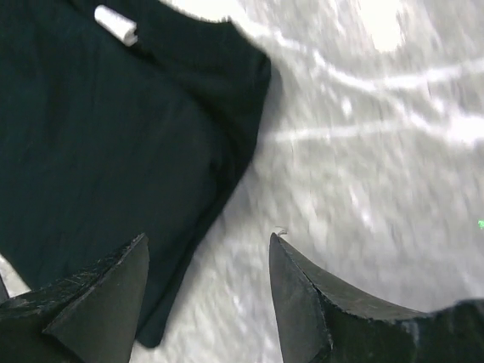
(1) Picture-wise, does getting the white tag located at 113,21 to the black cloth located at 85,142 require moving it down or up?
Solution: down
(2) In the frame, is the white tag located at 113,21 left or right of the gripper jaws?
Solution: left
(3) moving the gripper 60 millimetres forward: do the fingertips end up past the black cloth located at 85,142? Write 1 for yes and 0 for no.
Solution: 0
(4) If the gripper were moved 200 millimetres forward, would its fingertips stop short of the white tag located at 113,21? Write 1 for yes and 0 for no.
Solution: 0
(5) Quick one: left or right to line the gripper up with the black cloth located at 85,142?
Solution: left
